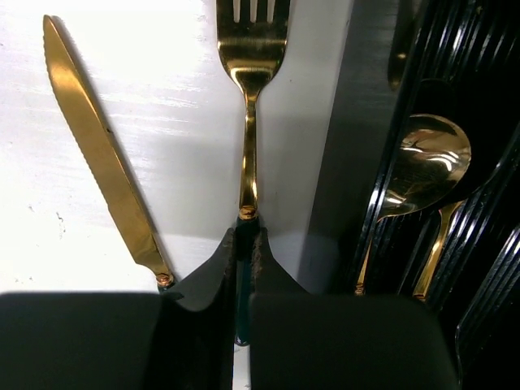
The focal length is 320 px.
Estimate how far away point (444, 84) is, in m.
0.102
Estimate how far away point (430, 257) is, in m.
0.150
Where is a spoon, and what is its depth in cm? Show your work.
Location: (434, 154)
Edges: (417, 210), (445, 118)
Apparent span = sqrt((445 - 417)^2 + (210 - 118)^2) = 96 px
Physical span ≈ 3.3 cm
Depth = focal length * physical span / apparent span = 320 * 3.3 / 96 = 11.0 cm
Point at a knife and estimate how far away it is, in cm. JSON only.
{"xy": [73, 89], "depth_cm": 11.3}
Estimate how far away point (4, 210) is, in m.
0.136
